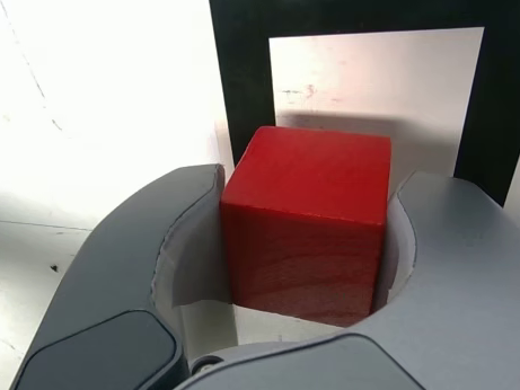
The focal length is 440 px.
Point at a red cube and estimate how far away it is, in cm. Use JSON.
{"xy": [308, 223], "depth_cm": 10.2}
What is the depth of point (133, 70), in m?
0.161
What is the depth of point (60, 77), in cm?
17.2
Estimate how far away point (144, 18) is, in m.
0.148
